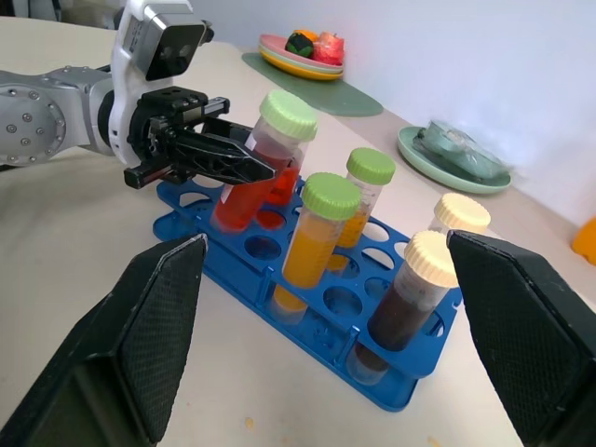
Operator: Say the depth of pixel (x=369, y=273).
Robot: 276mm
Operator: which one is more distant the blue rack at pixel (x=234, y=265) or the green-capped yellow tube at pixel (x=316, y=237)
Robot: the blue rack
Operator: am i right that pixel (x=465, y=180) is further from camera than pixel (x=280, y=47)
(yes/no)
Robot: no
